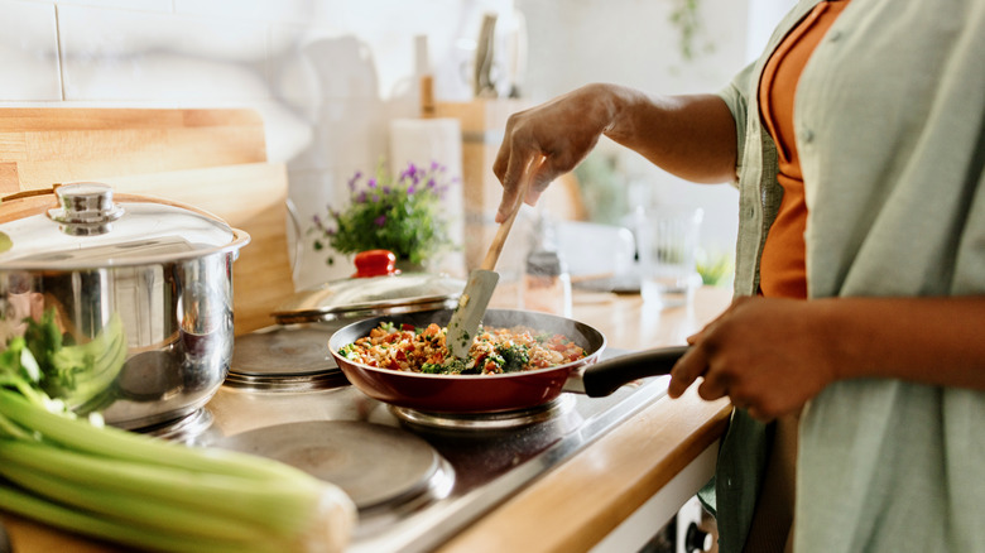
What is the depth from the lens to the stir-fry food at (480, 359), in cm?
96.7
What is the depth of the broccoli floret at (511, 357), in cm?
92.4
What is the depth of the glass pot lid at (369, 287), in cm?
113.8
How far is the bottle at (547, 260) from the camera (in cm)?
145.7
